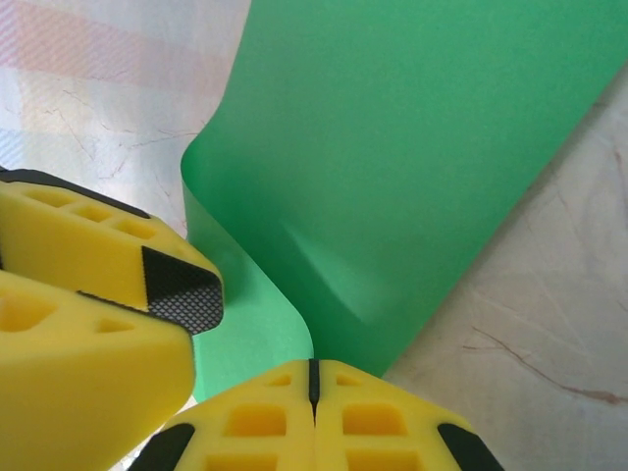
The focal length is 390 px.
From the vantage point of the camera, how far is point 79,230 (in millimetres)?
95

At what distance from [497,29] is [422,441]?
0.072 meters

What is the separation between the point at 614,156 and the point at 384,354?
0.062m

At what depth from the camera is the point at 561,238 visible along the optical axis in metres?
0.068

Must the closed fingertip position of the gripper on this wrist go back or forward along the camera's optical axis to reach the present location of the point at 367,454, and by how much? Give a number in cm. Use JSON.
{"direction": "back", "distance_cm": 3.6}

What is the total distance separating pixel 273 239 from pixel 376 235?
0.119ft

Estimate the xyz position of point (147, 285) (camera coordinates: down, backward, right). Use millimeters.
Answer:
(12, -100, -42)

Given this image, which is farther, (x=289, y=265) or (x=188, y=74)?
(x=188, y=74)

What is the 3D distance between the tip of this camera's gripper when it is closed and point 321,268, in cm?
2.9

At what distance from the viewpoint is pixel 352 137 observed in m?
0.095

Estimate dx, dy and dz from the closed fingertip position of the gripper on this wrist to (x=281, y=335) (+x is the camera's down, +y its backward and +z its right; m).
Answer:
(-0.006, -0.021, -0.010)

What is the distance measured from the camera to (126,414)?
63 millimetres

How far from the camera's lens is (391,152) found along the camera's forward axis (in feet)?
0.290

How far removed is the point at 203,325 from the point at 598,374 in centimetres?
8.7

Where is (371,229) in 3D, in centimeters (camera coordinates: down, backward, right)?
(-0.2, -9.4, 1.5)

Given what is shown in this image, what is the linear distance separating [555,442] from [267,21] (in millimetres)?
122

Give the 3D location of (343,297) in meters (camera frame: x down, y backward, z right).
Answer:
(0.016, -0.101, 0.009)

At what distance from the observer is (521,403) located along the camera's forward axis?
76 millimetres

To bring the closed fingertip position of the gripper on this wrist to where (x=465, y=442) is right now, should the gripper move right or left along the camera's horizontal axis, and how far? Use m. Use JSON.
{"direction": "right", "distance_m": 0.022}

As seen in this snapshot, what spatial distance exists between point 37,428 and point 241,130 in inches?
3.67

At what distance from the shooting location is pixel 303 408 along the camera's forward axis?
0.222ft

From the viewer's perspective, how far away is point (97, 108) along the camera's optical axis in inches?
7.81

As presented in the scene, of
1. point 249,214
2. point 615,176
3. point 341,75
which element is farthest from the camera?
point 249,214

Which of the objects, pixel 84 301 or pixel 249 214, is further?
pixel 249 214

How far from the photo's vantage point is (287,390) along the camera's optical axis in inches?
2.96

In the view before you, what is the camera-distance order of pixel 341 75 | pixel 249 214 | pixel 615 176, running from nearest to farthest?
pixel 615 176, pixel 341 75, pixel 249 214
